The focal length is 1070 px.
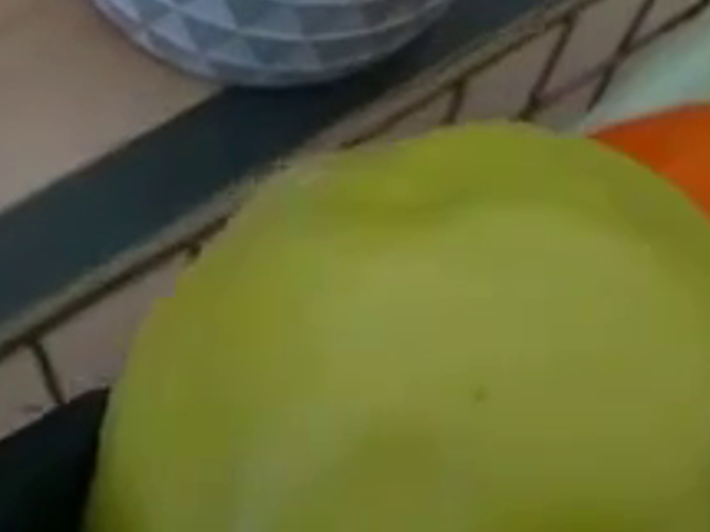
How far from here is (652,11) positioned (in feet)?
1.15

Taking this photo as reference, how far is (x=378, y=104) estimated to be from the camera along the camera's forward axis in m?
0.31

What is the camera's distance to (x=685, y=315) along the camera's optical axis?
7.7 cm

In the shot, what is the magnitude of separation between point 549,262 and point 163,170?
23.5cm

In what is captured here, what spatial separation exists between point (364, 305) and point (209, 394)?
0.044 feet

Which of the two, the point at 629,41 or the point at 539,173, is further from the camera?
the point at 629,41

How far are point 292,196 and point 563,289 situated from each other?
0.02 meters

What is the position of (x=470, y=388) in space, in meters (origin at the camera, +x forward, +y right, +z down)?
(0.073, 0.008, 0.008)

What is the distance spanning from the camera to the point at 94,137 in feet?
0.98

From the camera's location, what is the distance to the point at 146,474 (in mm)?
81

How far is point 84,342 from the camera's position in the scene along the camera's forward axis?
0.923ft

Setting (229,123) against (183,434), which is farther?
(229,123)

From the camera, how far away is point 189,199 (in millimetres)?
301

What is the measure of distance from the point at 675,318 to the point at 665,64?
0.16 meters

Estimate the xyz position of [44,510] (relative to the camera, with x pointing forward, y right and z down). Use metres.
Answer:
(0.085, -0.024, 0.019)

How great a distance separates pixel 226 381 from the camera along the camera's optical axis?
78 millimetres

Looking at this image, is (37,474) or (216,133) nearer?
(37,474)
